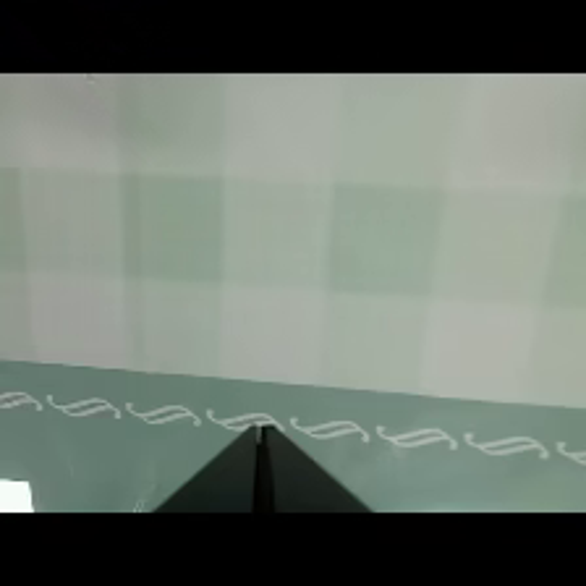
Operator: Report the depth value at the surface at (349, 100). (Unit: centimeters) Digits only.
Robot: 22.3
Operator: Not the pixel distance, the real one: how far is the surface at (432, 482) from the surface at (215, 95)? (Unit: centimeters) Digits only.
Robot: 18.9
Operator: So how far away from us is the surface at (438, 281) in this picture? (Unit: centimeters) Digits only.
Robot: 24.2
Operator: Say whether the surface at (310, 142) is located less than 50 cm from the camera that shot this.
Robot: yes
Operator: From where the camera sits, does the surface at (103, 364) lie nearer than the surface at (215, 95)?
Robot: no
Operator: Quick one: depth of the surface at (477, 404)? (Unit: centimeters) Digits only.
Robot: 25.6
